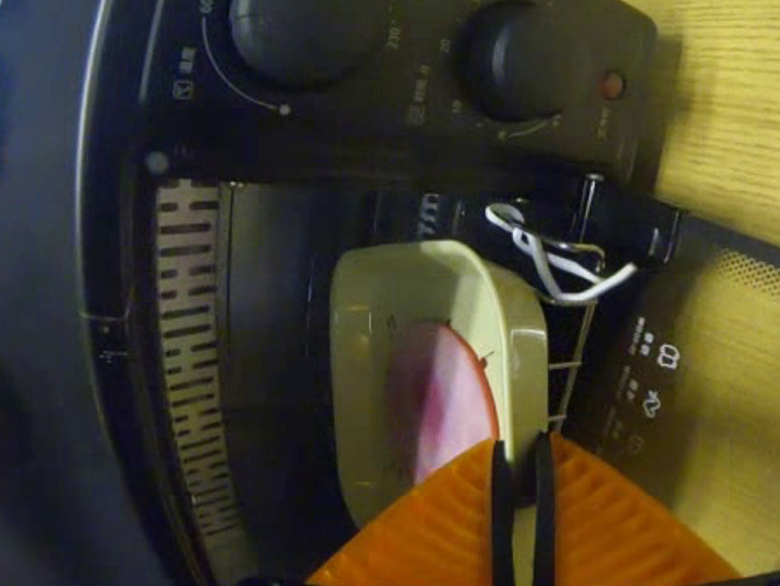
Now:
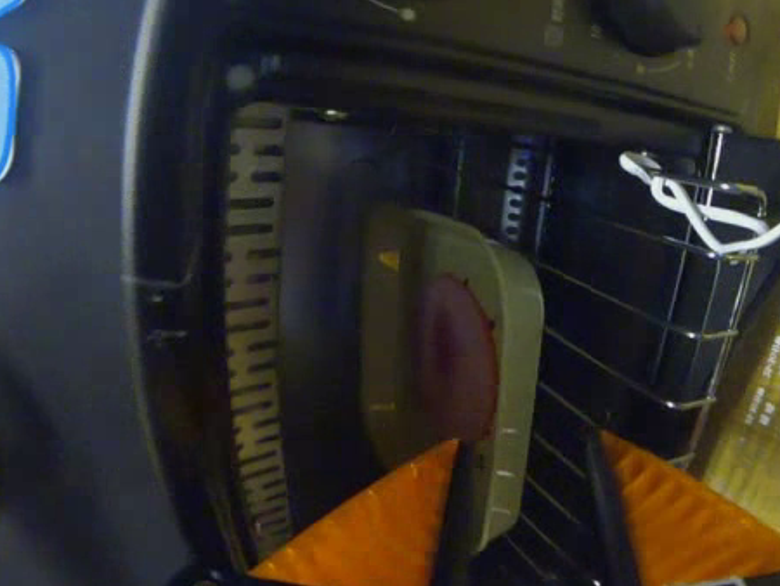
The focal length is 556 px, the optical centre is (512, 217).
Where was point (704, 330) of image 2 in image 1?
[552, 359]
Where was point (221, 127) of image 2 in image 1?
[145, 199]
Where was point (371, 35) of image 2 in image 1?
[255, 127]
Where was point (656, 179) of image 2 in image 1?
[516, 229]
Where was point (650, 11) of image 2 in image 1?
[501, 91]
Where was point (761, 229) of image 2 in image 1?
[594, 281]
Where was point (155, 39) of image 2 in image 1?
[90, 138]
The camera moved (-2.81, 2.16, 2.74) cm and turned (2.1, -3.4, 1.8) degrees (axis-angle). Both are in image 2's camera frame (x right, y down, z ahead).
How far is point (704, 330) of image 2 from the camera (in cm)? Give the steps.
Match in image 1: (552, 359)
Lens distortion: too large to triangulate
Estimated depth ≈ 14.6 cm
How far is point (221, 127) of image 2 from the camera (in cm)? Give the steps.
Match in image 1: (145, 199)
Lens distortion: too large to triangulate
Estimated depth ≈ 9.2 cm
